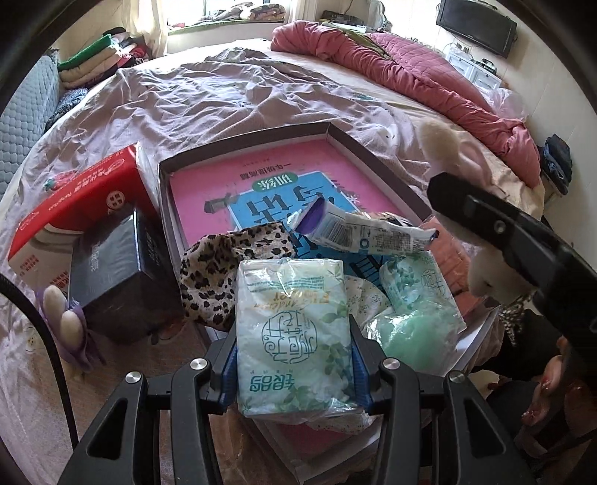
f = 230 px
Estimate the camera's range to pixel <339, 72>.
A: 0.59m
B: 0.35m

A

Of the two, pixel <318, 434> and pixel <159, 308>, which is closest to the camera?
A: pixel <159, 308>
B: pixel <318, 434>

B

How far does pixel <274, 399> lie from the point of view of this shot?
A: 0.04m
B: 0.08m

B

Pixel <460, 255> — depth?
A: 0.28m
B: 0.17m

B

